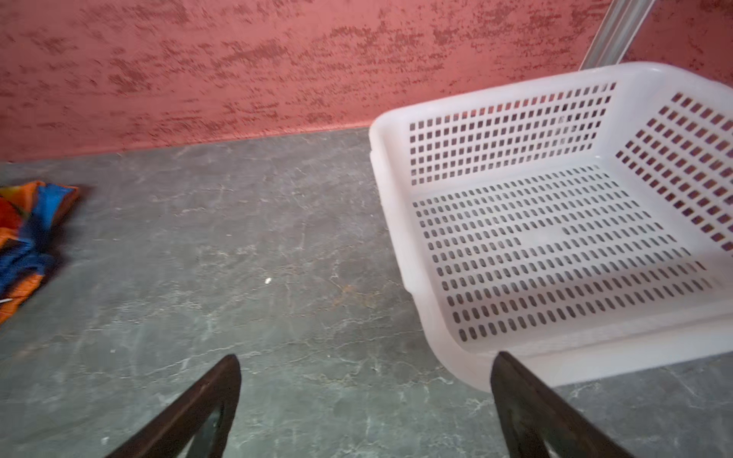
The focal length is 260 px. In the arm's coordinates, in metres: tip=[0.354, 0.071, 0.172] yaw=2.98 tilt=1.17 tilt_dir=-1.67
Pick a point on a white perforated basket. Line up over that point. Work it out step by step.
White perforated basket: at (556, 186)
Going straight down, the gripper lands at: (384, 418)
Error right in the picture ≈ 0.234 m
Error up in the picture ≈ 0.220 m
Picture right, in the arm's axes = (cos(yaw), sin(yaw)) = (cos(2.98), sin(2.98)) = (-0.987, 0.161)
Picture up, in the arm's axes = (-sin(yaw), cos(yaw)) = (-0.161, -0.987)
Move = error right × picture right + error up × picture up = 0.234 × (-0.987, 0.161) + 0.220 × (-0.161, -0.987) = (-0.266, -0.179) m
Goal = tip + move = (0.354, 0.071) + (-0.266, -0.179) = (0.088, -0.108) m
Distance to move = √((-0.266)² + (-0.179)²) = 0.321 m
Lined up before moving (within 0.02 m)? 0.321 ≥ 0.02, so no
